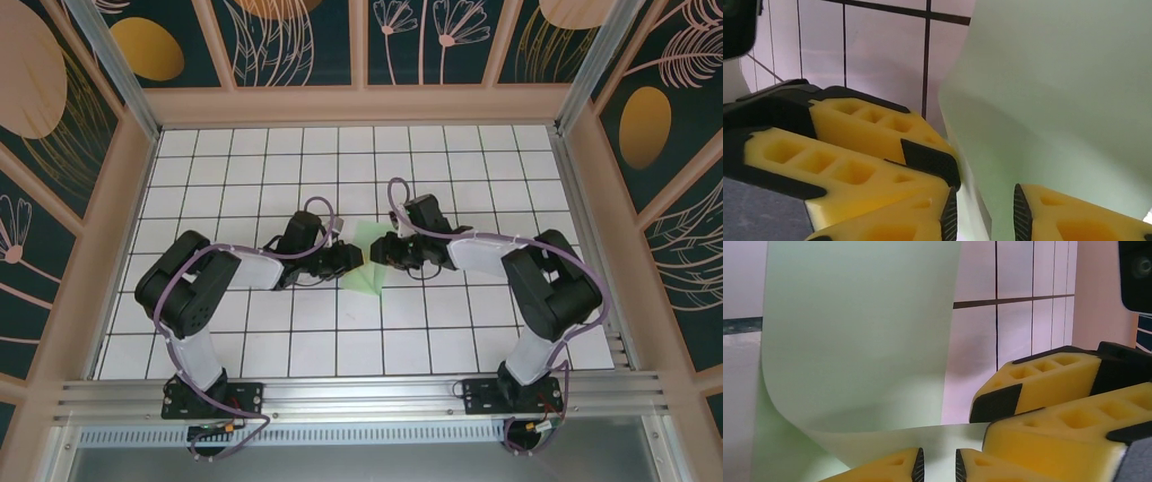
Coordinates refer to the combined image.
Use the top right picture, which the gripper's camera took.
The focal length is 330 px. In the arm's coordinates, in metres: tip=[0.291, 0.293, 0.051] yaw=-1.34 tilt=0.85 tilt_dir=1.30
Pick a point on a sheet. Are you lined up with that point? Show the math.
Sheet: at (1103, 30)
Where the gripper would land if it went straight down: (1060, 166)
Offset right in the image ≈ 0.017 m
Offset up in the image ≈ 0.049 m
Image right, in the arm's axes = (cos(yaw), sin(yaw)) = (cos(-1.34), sin(-1.34)) = (0.229, -0.973)
Image up, in the arm's axes = (-sin(yaw), cos(yaw)) = (0.973, 0.229)
Move = offset right · image right + offset up · image up = 0.017 · (0.229, -0.973) + 0.049 · (0.973, 0.229) = (0.052, -0.005) m
New position = tip + move = (0.291, 0.293) + (0.052, -0.005) = (0.343, 0.288) m
Distance to move = √(0.052² + (-0.005)²) = 0.052 m
Lined up (within 0.02 m)? 0.052 ≥ 0.02, so no
